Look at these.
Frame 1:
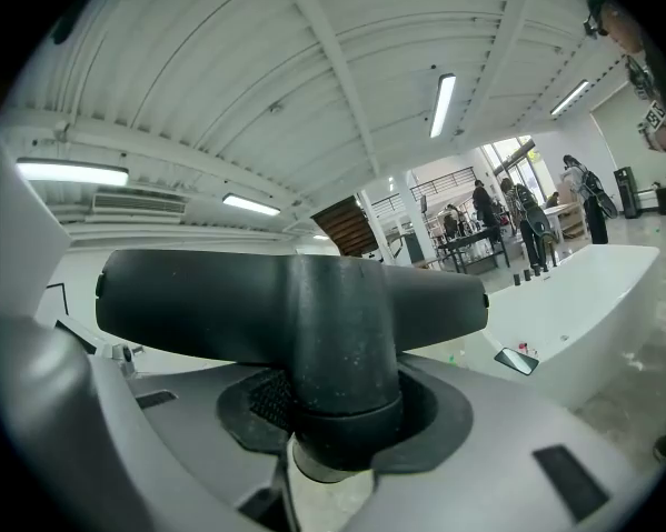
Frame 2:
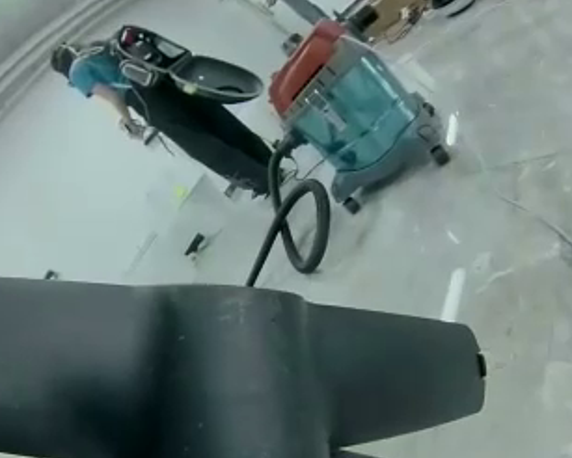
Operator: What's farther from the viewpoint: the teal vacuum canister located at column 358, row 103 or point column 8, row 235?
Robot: point column 8, row 235
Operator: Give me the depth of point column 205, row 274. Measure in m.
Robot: 1.95 metres.
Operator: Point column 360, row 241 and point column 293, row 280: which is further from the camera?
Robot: Point column 293, row 280 is deeper.
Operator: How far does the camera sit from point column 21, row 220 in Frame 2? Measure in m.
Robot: I'd estimate 2.11 metres.
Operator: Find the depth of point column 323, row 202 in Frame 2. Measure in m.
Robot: 0.78 metres.
